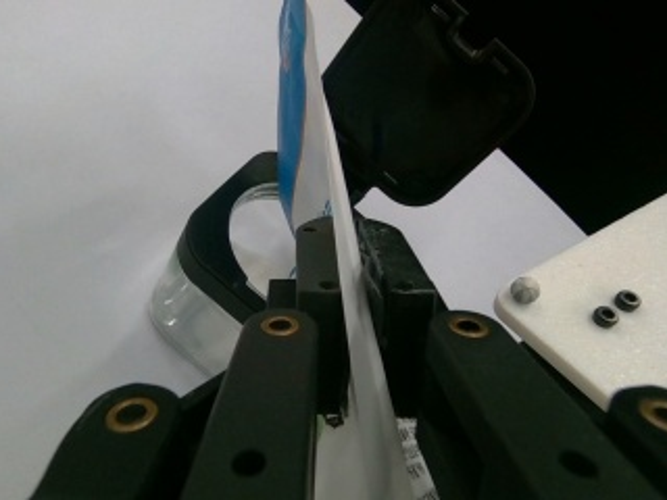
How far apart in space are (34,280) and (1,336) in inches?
1.12

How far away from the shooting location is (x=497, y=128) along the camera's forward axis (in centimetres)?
18.0

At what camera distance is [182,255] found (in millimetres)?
159

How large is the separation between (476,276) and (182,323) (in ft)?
0.790

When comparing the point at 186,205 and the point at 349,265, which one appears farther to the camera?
the point at 186,205

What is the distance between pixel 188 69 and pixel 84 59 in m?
0.067

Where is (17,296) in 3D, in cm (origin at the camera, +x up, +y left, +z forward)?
(-2.1, 14.1, 19.0)

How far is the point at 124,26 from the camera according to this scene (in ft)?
0.976

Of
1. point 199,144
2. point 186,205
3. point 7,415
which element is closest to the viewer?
point 7,415

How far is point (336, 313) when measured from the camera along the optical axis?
8.6cm

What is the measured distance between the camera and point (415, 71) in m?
0.181

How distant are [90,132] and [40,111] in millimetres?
27

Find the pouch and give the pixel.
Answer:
[317, 198]

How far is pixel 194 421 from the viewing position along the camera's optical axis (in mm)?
65

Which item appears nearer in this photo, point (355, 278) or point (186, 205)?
point (355, 278)

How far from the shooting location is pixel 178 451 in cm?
5.7

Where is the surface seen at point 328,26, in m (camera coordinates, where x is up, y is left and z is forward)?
(0.210, 0.006, 0.423)

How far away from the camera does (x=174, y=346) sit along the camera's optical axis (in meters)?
0.211
